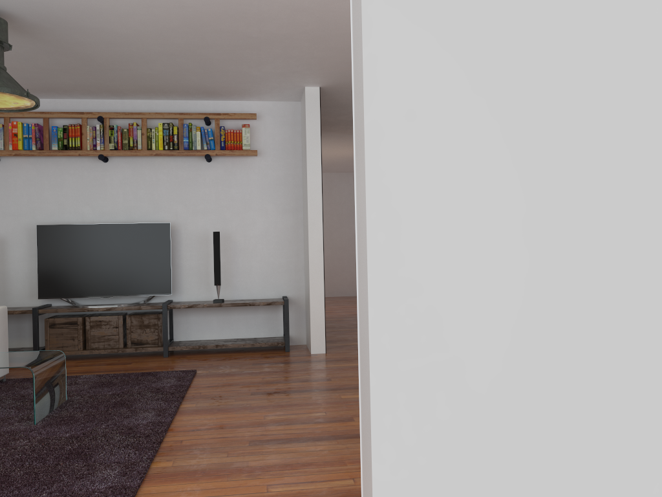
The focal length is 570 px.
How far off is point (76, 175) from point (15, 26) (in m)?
2.03

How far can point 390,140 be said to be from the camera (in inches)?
37.1

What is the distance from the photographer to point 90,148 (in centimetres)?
549

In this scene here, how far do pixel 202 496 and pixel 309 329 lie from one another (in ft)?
10.6

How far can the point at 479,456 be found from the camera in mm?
963

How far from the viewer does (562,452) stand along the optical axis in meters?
0.98

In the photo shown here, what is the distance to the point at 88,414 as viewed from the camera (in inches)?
136

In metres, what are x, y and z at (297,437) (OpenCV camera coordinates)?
(-0.18, 0.99, 3.01)

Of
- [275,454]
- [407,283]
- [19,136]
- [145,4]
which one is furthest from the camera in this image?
[19,136]

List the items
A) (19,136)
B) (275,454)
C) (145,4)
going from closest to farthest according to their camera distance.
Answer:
(275,454), (145,4), (19,136)

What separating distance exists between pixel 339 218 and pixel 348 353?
6.41m

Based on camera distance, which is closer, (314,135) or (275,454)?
(275,454)

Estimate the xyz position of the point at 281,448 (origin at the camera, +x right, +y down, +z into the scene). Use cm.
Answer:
(-25, 99, 285)

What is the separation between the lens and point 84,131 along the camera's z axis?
18.1 ft

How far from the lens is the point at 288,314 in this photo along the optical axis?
18.1ft

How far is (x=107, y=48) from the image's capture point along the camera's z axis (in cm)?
426

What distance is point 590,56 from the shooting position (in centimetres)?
99

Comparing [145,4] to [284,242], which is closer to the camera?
[145,4]

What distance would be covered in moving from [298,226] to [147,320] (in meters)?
1.75

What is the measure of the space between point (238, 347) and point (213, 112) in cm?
236

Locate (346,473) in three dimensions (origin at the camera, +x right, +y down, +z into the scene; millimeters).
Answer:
(70, 989, 2523)

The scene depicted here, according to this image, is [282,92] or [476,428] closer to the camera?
[476,428]

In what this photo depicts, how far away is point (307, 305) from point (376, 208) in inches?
188
